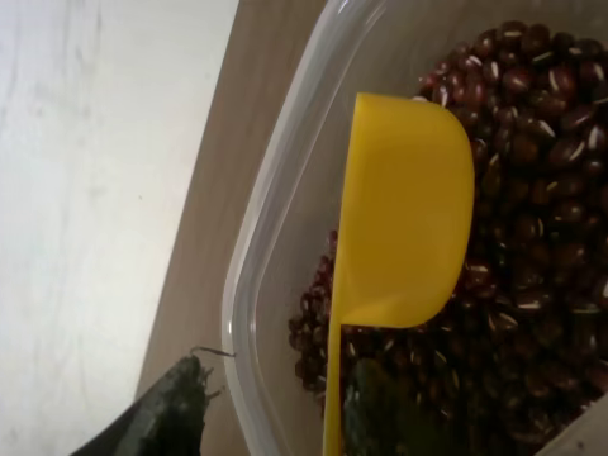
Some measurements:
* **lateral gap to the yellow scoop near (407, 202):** 3.1 centimeters to the right
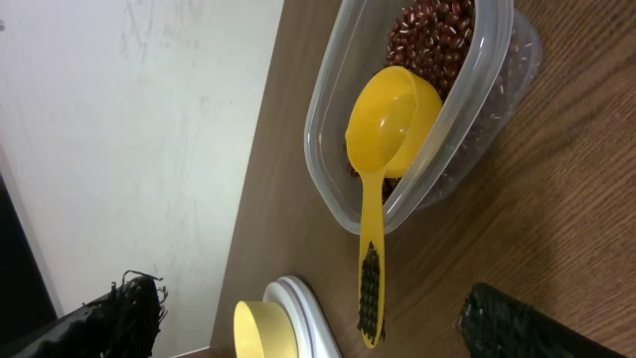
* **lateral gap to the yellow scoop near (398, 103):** 5.3 centimeters to the right
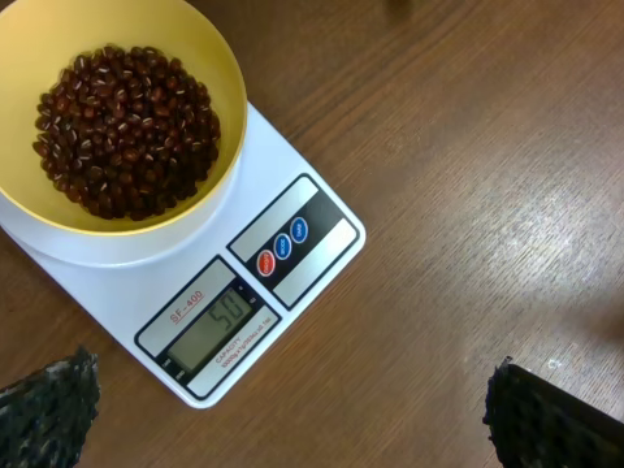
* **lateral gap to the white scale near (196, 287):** 6.0 centimeters to the left
